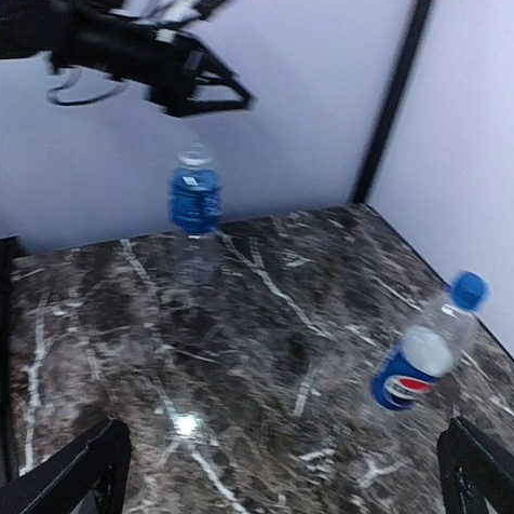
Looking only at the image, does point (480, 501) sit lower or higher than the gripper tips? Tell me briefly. In the image, point (480, 501) appears lower than the gripper tips.
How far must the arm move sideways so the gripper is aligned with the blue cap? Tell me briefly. Close to 14.6 centimeters to the right.
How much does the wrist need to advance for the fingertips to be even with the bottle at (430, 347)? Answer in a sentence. The bottle at (430, 347) is 17.6 centimeters ahead.
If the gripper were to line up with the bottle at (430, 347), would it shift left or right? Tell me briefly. Right, that's it.
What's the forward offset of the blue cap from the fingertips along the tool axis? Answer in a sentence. That'd be 17.0 centimeters.
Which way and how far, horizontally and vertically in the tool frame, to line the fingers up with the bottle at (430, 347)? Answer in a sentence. You'd move 12.7 centimeters to the right and 11.6 centimeters down.
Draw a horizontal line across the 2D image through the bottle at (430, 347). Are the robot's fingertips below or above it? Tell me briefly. In the 2D image, the robot's fingertips are below the bottle at (430, 347).
